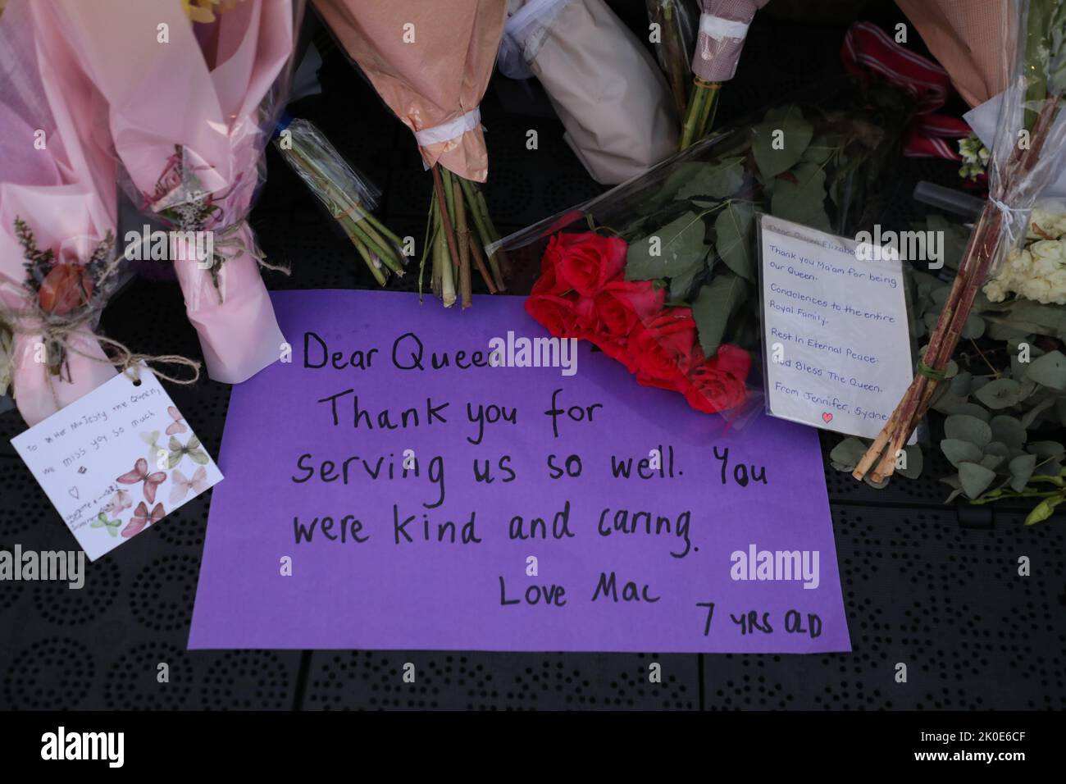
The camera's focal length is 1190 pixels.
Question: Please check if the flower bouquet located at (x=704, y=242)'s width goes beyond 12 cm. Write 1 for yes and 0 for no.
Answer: 1

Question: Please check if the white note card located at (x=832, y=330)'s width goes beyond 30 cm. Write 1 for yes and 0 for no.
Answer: 0

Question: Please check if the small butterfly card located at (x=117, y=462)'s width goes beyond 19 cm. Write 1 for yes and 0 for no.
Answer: 0

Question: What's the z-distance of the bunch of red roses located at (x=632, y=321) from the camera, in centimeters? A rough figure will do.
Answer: 81 cm from the camera.

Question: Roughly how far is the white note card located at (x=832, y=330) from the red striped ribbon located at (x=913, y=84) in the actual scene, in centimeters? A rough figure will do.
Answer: They're about 23 cm apart.

